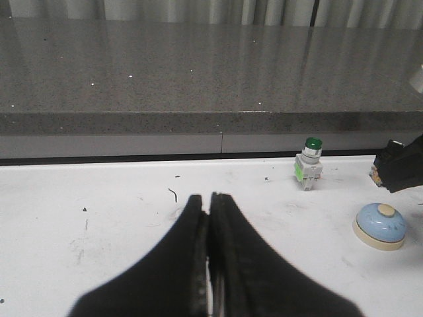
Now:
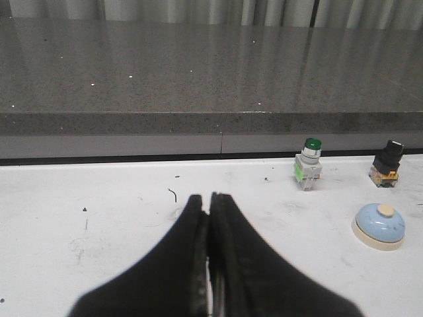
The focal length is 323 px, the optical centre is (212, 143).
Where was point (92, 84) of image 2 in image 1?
[92, 83]
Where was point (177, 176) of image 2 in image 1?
[177, 176]
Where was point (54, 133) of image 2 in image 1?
[54, 132]
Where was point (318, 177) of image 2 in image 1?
[318, 177]
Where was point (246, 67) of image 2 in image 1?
[247, 66]
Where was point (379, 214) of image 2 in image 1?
[380, 214]
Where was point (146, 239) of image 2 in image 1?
[146, 239]
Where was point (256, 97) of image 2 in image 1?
[257, 96]
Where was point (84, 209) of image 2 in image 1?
[84, 209]
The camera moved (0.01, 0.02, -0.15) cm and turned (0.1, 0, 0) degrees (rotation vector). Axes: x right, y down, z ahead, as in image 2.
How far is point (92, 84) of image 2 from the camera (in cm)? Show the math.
Match in image 1: (92, 83)
Lens distortion: small
Corrected for the turn = (92, 83) rotated by (-0.1, 0, 0) degrees = (92, 84)
Shift in x = 92 - 92 = 0 px, too small to triangulate
Estimated depth ~ 59.3 cm
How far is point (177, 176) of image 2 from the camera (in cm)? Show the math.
Match in image 1: (177, 176)
Lens distortion: small
Corrected for the turn = (177, 176) rotated by (-0.1, 0, 0) degrees = (177, 177)
Shift in y = 177 - 176 = 1 px, too small to triangulate
Estimated depth ~ 52.8 cm
